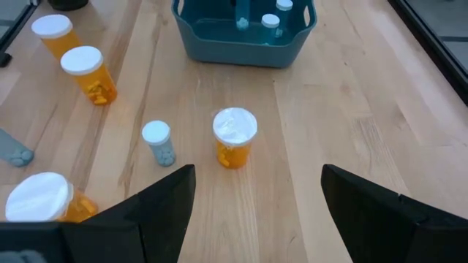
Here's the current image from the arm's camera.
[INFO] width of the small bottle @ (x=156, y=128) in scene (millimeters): 23
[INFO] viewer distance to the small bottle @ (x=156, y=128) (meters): 0.236
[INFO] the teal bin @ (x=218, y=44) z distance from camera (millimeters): 336
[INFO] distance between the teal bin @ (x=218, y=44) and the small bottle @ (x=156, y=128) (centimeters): 16.7
